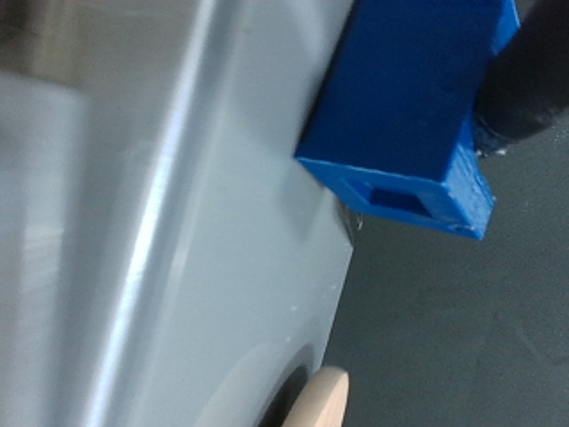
Q1. What depth would a depth sensor at the camera report for point [130, 379]? No need to be exact.
A1. 10 centimetres

Q2. As seen in the photo, which lies farther from the camera: point [367, 50] or point [75, 146]?
A2. point [367, 50]

Q3. what depth is point [233, 330] at
No need to be exact.
A3. 14 centimetres

Q4. In the actual world, point [367, 50] is how far from point [43, 48]? No need to be exact.
A4. 8 centimetres

Q5. Along the viewing direction, how far away is point [290, 217]? No need to be exact.
A5. 15 centimetres

Q6. So how far away from us is point [43, 48] in this picture? No need to be exact.
A6. 8 centimetres

